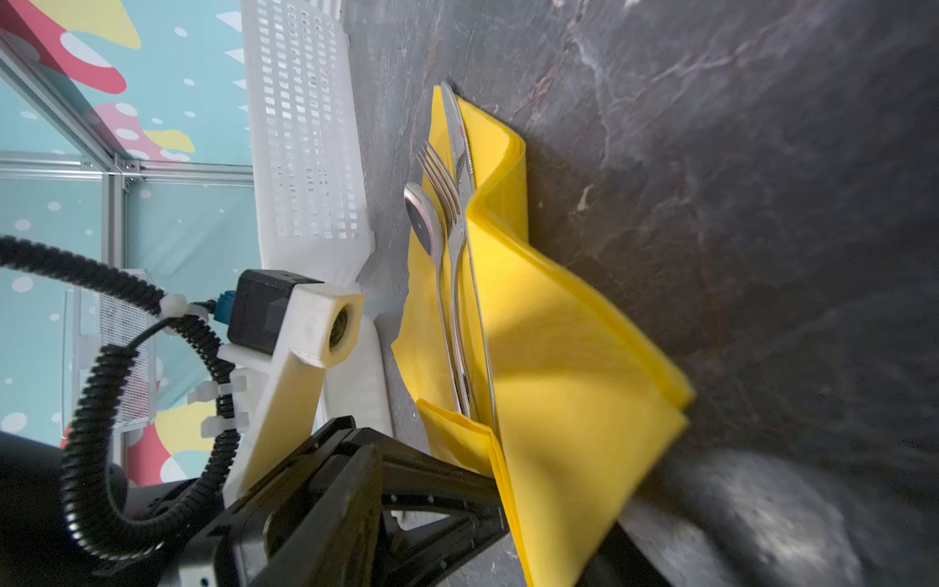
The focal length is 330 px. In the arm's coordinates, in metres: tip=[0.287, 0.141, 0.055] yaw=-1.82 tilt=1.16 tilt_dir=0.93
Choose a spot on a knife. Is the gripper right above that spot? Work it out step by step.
Knife: pixel (464, 176)
Spot straight below the gripper: (572, 430)
Gap right in the image ≈ -0.066 m
Gap up in the image ≈ 0.089 m
Image right, in the arm's axes = (cos(yaw), sin(yaw)) = (cos(-1.82), sin(-1.82)) = (-0.247, -0.969)
Image up, in the arm's axes = (-sin(yaw), cos(yaw)) = (0.969, -0.247)
Move = gap right × image right + gap up × image up = -0.066 × (-0.247, -0.969) + 0.089 × (0.969, -0.247) = (0.103, 0.042) m
Target = tip + move = (0.287, 0.141) + (0.103, 0.042) = (0.390, 0.183) m
Length of the move = √(0.103² + 0.042²) = 0.111 m
Lined up (within 0.02 m)? 0.111 ≥ 0.02, so no
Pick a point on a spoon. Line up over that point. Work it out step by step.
Spoon: pixel (422, 213)
Spot straight below the gripper: (572, 430)
Gap right in the image ≈ -0.104 m
Gap up in the image ≈ 0.076 m
Image right, in the arm's axes = (cos(yaw), sin(yaw)) = (cos(-1.82), sin(-1.82)) = (-0.247, -0.969)
Image up, in the arm's axes = (-sin(yaw), cos(yaw)) = (0.969, -0.247)
Move = gap right × image right + gap up × image up = -0.104 × (-0.247, -0.969) + 0.076 × (0.969, -0.247) = (0.099, 0.082) m
Target = tip + move = (0.287, 0.141) + (0.099, 0.082) = (0.386, 0.223) m
Length of the move = √(0.099² + 0.082²) = 0.129 m
Lined up to begin with (within 0.02 m)? 0.129 ≥ 0.02, so no
